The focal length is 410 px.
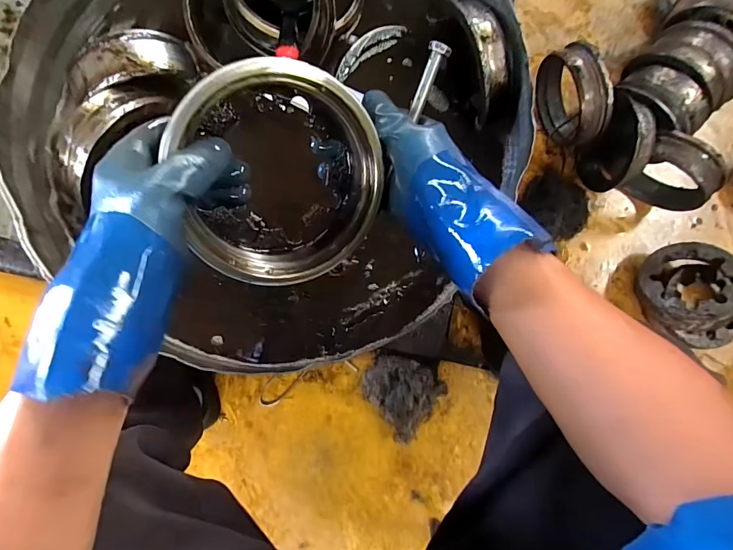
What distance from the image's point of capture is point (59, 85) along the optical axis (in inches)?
19.68

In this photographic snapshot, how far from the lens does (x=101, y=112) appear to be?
449 mm

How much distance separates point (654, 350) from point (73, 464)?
1.227 feet

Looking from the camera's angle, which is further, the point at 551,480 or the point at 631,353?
the point at 551,480

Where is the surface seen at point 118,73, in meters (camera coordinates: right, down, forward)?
(-0.280, -0.228, 0.460)

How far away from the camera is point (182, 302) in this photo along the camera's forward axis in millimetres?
486

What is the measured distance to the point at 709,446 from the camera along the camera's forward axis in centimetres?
22.6

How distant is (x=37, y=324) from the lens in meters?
0.248

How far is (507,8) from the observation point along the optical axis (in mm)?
458

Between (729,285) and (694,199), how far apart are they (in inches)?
6.90

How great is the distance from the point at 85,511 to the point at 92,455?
0.122 ft

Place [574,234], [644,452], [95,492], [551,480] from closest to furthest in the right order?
1. [644,452]
2. [95,492]
3. [551,480]
4. [574,234]

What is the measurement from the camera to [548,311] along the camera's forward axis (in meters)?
0.277

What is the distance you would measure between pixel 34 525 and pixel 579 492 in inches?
14.93

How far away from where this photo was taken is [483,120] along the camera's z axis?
0.495m

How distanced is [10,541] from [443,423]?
69.2 centimetres

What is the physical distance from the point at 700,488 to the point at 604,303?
113 mm

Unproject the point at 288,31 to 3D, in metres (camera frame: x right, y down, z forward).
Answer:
(-0.090, -0.279, 0.465)

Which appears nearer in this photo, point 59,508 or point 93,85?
point 59,508

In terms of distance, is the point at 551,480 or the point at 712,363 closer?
the point at 551,480

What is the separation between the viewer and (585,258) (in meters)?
0.869

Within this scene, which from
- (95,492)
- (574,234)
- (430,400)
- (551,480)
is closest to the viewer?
(95,492)

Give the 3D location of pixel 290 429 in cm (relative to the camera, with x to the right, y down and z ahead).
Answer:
(-14.9, 30.3, 79.7)
